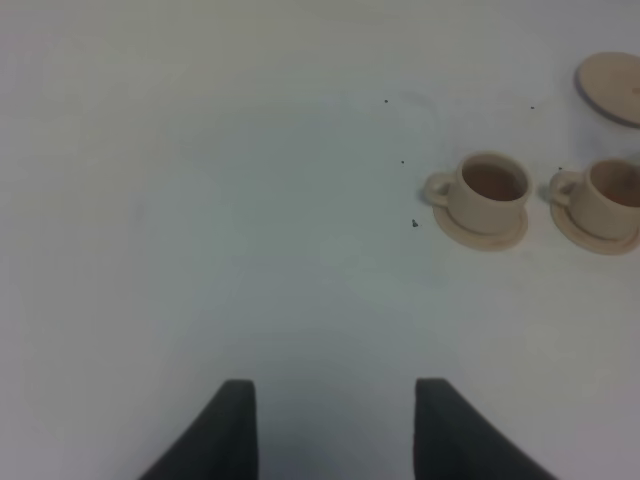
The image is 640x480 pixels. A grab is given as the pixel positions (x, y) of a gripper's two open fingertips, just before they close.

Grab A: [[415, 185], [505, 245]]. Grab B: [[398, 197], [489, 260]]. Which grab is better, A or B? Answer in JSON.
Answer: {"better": "A", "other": "misses"}

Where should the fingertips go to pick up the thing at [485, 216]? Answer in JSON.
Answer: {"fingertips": [[443, 169], [535, 236]]}

